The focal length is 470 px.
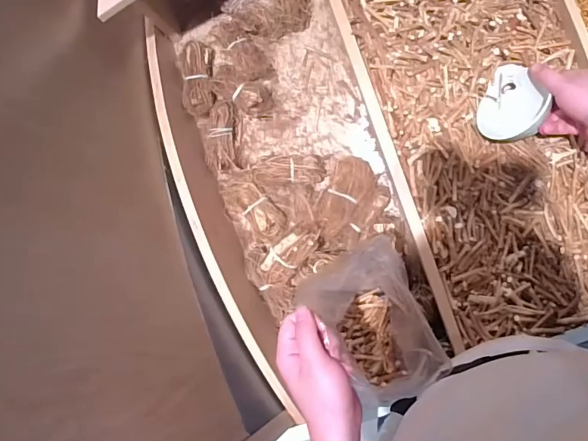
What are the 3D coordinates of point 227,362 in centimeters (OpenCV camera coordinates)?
(-9.2, 17.3, 57.0)

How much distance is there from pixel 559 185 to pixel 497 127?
121 mm

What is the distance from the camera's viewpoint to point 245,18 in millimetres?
621

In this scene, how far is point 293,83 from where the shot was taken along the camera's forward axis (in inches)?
26.51

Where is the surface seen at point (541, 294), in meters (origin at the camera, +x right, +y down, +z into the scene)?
(0.333, 0.097, 0.558)

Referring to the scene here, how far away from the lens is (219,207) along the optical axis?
2.236 feet

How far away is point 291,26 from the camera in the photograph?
0.633 m

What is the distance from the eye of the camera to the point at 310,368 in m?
0.414

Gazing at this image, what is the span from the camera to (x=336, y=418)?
15.85 inches

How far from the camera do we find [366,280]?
0.645 meters

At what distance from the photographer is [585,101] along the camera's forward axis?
1.311 feet

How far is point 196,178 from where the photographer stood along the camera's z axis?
0.635 m

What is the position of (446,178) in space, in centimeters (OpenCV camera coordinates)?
(18.8, -5.5, 55.9)
